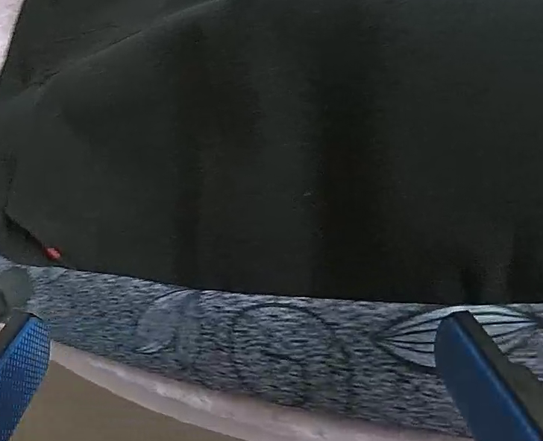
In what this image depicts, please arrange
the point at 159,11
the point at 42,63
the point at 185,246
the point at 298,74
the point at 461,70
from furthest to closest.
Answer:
the point at 42,63 > the point at 159,11 > the point at 185,246 > the point at 298,74 > the point at 461,70

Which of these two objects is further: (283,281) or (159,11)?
(159,11)

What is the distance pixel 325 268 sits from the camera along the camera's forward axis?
14.1 centimetres

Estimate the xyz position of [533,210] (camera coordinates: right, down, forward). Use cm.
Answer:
(6.9, -0.1, 10.6)

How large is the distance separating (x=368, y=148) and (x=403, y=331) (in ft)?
0.177

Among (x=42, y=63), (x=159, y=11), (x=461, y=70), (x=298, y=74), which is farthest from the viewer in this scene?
(x=42, y=63)

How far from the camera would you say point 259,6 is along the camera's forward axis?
5.80 inches

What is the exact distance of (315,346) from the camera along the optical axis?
142mm

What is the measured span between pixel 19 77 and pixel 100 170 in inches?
6.17

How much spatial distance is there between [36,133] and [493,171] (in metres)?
0.251

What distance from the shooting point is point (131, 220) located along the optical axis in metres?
0.197

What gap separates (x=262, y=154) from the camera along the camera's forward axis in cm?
15.3

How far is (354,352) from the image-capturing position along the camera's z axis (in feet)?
0.442

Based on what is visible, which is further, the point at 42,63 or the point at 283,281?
the point at 42,63

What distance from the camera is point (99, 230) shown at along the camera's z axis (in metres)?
0.210

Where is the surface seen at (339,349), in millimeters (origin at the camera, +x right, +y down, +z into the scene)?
(21, 40, 138)

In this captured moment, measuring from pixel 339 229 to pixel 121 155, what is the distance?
11.8 cm

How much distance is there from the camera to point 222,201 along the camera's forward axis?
0.165 m

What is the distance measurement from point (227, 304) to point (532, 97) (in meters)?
0.119

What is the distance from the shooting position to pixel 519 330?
0.354ft

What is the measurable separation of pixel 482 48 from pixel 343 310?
0.087 m

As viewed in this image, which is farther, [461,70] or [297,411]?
[297,411]

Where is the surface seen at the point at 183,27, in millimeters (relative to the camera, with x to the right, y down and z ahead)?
(-37, -81, 177)
